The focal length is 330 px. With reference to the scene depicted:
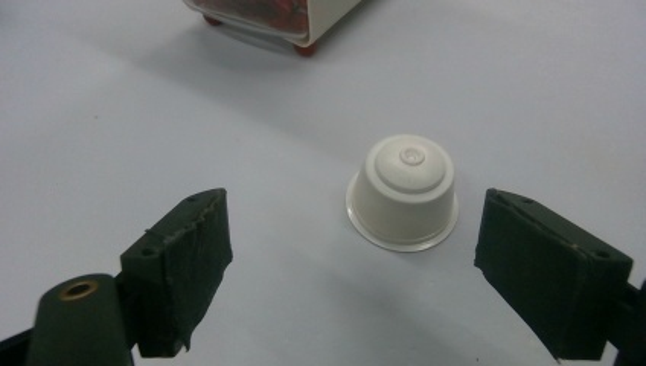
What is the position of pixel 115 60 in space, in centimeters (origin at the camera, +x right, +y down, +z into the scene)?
(-15.9, -9.4, 25.2)

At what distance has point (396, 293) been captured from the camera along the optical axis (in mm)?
138

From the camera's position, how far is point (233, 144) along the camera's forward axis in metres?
0.194

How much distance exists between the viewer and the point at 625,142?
0.178m

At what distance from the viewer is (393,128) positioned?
19.4 cm

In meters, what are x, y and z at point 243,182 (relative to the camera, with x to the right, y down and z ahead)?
(-0.042, 0.000, 0.177)

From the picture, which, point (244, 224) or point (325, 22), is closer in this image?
point (244, 224)

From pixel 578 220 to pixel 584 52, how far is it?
0.144m

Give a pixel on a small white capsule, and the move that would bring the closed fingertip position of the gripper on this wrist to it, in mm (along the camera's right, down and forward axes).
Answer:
(404, 189), offset (24, -4, 19)

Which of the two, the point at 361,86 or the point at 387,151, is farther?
the point at 361,86

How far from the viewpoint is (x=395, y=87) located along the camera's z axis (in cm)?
21.5

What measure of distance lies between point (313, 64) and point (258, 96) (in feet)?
0.156

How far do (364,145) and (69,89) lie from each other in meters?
0.215

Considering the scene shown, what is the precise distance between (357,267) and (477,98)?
135 mm

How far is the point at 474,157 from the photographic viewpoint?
177mm

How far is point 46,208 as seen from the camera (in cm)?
17.4

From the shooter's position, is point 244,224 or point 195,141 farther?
point 195,141

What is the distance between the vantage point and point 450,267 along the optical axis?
0.470 feet
